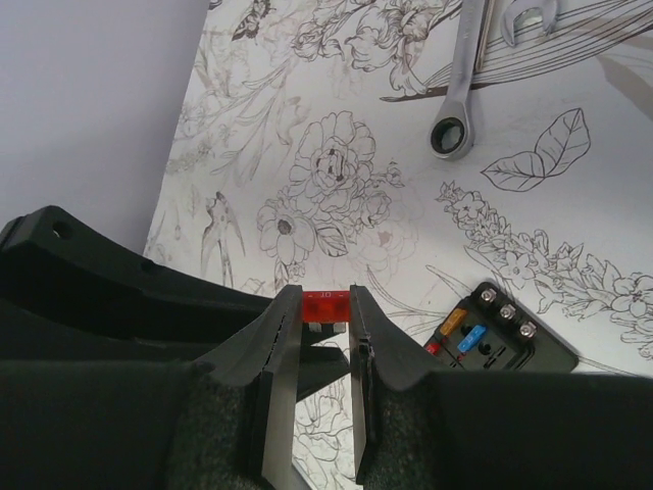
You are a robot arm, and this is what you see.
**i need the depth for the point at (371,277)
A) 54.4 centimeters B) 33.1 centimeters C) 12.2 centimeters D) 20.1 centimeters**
B) 33.1 centimeters

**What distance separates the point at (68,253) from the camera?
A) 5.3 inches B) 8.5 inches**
A) 5.3 inches

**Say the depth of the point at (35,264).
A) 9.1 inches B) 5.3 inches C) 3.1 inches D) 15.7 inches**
B) 5.3 inches

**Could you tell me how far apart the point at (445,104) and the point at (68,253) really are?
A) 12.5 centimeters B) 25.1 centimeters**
B) 25.1 centimeters

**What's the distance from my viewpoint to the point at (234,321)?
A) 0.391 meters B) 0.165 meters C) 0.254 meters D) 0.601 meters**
B) 0.165 meters

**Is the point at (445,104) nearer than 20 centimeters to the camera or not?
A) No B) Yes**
A) No

